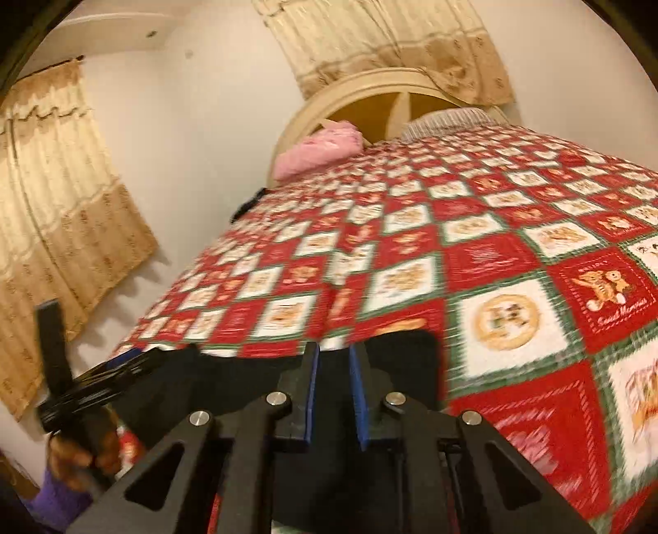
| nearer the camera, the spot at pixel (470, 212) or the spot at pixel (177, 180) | the spot at pixel (470, 212) |
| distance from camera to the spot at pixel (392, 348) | 18.1 cm |
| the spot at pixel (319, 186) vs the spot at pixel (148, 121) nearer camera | the spot at pixel (319, 186) |
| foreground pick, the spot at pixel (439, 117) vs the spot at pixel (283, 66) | the spot at pixel (439, 117) |
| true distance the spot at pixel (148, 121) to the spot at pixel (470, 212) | 233.1 cm |
